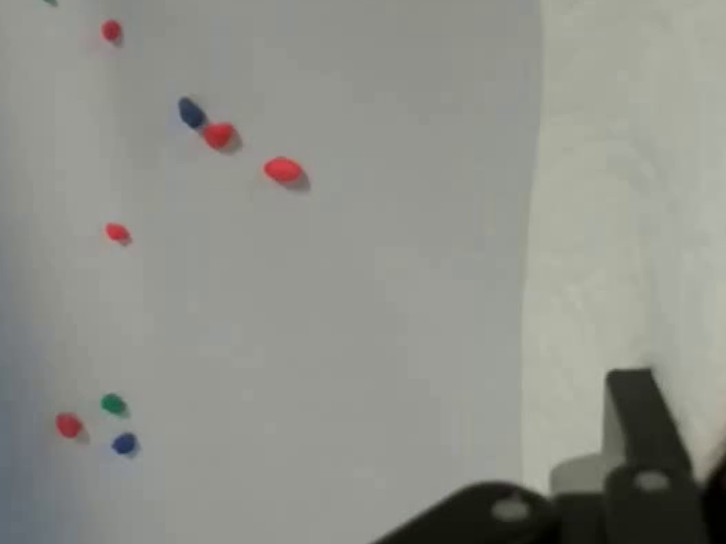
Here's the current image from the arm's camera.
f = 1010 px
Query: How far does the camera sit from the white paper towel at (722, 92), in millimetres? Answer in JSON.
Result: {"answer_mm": 143}
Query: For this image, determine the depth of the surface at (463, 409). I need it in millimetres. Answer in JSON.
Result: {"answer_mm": 267}
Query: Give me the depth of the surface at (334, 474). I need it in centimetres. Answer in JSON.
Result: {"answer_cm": 27.4}
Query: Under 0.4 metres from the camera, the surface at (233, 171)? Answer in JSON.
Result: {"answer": true}
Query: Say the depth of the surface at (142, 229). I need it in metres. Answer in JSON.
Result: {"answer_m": 0.253}
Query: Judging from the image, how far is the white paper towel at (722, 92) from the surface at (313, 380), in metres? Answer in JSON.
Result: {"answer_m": 0.149}
